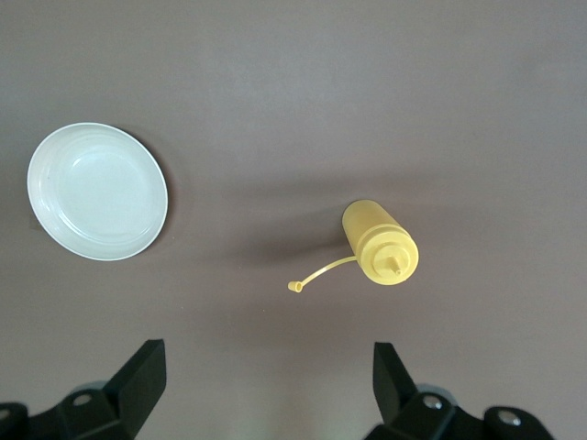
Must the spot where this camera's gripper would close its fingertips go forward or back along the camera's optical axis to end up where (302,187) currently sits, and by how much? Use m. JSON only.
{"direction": "forward", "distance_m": 0.354}

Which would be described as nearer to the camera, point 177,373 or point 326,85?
point 326,85

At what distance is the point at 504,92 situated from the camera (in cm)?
48.2

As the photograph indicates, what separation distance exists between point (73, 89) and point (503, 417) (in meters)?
0.58

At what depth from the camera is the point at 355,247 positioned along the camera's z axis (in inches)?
16.32

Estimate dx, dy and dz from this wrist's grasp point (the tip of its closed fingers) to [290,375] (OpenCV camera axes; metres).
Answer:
(0.002, 0.203, 0.439)

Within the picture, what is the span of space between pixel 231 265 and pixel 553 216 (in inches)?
19.36

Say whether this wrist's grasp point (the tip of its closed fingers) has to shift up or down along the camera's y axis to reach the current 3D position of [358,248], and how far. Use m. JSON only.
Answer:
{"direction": "up", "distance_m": 0.029}

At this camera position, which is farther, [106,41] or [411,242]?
[106,41]

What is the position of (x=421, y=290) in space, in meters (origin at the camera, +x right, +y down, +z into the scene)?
(0.198, 0.108, 0.559)

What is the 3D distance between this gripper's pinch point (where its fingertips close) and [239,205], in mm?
378

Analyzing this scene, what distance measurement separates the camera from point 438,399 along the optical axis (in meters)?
0.10

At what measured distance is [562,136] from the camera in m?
0.50

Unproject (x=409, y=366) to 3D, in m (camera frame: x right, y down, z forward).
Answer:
(0.192, 0.244, 0.595)

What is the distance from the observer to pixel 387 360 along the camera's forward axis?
0.13 m

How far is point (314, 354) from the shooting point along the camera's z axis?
0.59m

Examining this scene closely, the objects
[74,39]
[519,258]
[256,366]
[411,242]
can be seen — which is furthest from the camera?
[256,366]

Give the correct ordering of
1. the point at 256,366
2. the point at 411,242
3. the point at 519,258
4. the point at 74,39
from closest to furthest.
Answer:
1. the point at 411,242
2. the point at 74,39
3. the point at 519,258
4. the point at 256,366

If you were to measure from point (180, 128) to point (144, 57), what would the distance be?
0.338 ft

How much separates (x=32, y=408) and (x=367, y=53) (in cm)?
80.3

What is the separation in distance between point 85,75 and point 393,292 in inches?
21.58

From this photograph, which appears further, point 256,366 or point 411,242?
point 256,366

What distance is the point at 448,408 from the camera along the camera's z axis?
0.334 feet

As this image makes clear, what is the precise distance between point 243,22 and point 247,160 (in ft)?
0.59

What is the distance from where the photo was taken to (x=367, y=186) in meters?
0.52

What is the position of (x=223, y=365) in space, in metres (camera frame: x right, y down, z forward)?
(-0.122, 0.243, 0.598)

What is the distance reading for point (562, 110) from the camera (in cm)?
48.8
